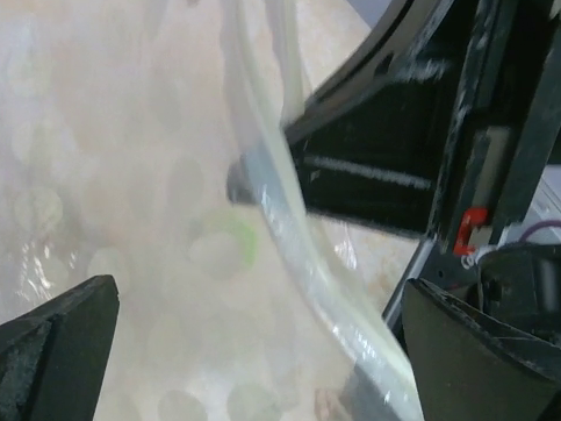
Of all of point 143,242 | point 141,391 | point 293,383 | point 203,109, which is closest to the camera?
point 141,391

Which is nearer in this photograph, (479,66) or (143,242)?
(479,66)

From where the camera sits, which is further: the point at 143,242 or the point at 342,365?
the point at 342,365

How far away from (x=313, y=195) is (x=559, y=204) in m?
0.60

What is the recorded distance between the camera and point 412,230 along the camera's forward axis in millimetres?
189

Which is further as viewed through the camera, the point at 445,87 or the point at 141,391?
the point at 141,391

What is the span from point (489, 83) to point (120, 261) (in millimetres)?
270

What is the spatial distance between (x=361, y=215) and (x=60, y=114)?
259mm

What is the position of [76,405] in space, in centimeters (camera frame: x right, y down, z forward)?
(-4.9, 4.6, 11.5)

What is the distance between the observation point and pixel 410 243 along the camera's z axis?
19.99 inches

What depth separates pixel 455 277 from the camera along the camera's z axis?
0.51 metres

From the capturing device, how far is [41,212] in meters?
0.33

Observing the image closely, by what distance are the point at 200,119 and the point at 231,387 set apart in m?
0.21

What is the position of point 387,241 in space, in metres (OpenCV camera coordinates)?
(0.103, 0.030, 0.491)

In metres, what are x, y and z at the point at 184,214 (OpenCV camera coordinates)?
(-0.074, 0.003, 0.381)

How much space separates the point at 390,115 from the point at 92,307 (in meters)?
0.11

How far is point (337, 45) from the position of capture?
21.63 inches

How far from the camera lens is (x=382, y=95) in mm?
166

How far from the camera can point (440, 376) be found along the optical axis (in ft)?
0.39

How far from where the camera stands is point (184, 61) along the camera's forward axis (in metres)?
0.43

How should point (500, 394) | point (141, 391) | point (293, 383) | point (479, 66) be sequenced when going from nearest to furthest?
1. point (500, 394)
2. point (479, 66)
3. point (141, 391)
4. point (293, 383)

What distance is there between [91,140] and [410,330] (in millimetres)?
294

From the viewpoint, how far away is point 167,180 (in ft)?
1.26
